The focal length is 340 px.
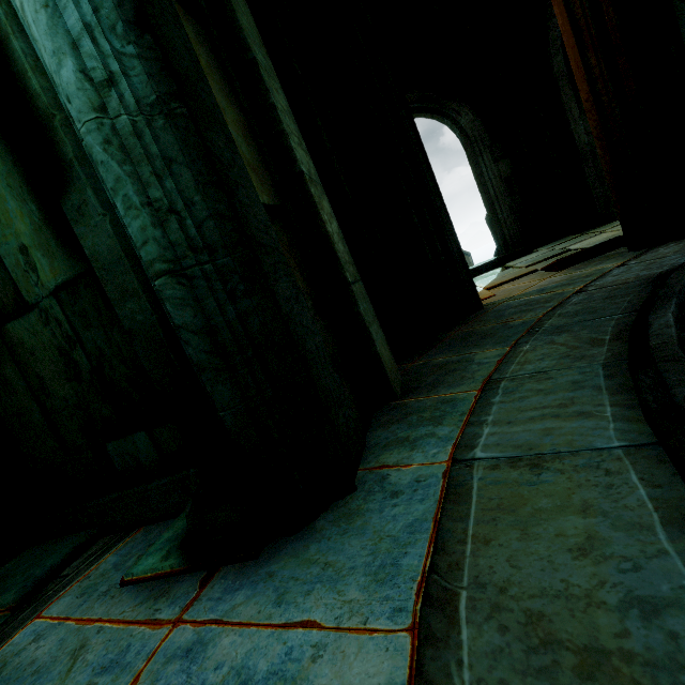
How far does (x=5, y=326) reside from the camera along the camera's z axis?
96.2 inches

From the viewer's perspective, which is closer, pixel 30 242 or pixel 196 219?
pixel 196 219

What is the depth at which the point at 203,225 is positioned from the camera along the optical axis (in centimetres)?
141

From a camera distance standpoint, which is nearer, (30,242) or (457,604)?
(457,604)

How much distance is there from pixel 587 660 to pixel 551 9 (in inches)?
384

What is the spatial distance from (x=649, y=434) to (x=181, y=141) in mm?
2049

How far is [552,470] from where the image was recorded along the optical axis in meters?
1.21

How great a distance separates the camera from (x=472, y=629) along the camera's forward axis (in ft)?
2.70

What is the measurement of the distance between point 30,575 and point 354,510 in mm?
2153

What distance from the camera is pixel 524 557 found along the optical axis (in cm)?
95

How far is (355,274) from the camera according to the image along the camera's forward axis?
8.89 feet

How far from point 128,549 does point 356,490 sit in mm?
1461

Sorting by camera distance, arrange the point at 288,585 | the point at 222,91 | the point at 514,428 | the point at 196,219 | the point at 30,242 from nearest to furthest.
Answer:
the point at 288,585 < the point at 196,219 < the point at 514,428 < the point at 222,91 < the point at 30,242

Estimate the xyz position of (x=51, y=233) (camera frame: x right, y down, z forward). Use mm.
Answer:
(-1853, -693, 2184)

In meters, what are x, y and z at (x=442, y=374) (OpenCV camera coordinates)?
(0.77, 0.24, 2.64)

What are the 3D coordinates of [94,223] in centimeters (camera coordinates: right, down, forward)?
(-104, -50, 144)

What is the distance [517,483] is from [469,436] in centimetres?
43

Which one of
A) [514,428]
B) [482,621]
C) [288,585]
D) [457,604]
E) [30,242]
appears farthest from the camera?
[30,242]

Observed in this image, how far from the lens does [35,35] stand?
122cm

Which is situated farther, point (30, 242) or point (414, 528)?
point (30, 242)

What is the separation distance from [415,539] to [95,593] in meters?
1.65

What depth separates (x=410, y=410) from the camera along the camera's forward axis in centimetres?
223

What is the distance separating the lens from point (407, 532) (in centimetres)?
121
